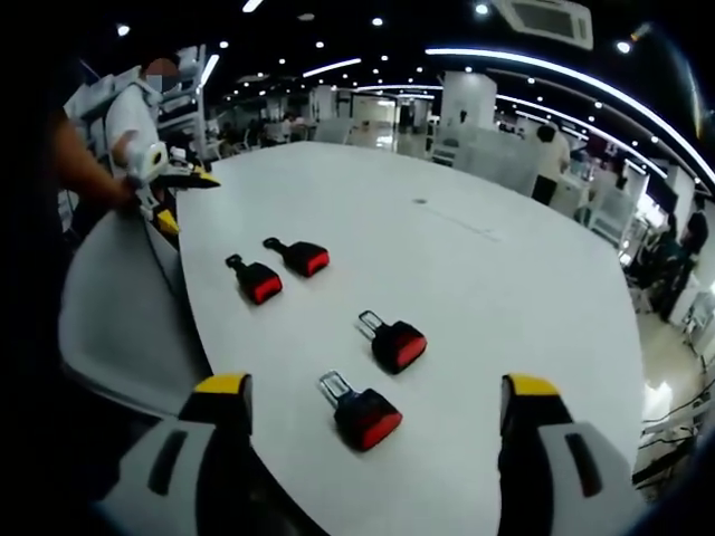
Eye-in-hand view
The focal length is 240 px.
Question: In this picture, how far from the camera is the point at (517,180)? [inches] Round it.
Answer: 35

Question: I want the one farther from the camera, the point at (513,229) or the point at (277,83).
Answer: point at (277,83)

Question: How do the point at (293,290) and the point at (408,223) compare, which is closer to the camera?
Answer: point at (293,290)

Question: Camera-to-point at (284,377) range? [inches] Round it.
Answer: 9

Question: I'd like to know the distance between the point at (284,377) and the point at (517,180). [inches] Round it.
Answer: 47

